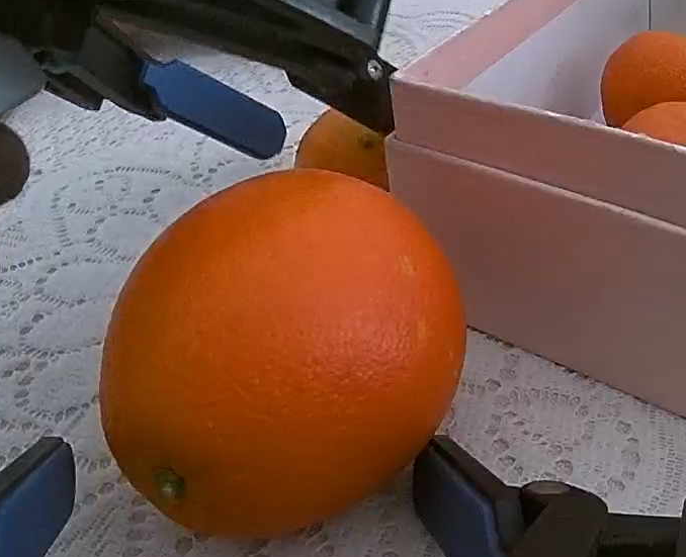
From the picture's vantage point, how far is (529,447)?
0.545 feet

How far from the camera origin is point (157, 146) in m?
0.307

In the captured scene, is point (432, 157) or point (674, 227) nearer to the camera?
point (674, 227)

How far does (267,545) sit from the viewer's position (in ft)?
0.507

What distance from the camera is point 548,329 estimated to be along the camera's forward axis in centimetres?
17.9

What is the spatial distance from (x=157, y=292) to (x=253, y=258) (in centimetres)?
1.7

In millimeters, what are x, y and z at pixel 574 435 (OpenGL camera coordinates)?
(54, -36, -167)

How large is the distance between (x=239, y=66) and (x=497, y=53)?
18.6cm

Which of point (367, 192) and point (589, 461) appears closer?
point (367, 192)

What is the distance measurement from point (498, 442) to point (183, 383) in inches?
3.42

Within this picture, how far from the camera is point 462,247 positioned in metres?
0.183

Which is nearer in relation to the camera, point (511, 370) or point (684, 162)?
point (684, 162)

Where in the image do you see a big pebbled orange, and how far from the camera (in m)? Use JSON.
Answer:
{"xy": [284, 352], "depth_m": 0.111}

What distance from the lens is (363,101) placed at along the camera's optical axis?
185mm

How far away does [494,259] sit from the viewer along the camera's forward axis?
7.01 inches

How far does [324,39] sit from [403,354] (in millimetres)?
68

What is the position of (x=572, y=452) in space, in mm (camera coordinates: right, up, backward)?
(53, -39, -163)

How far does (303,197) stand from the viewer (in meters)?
0.126
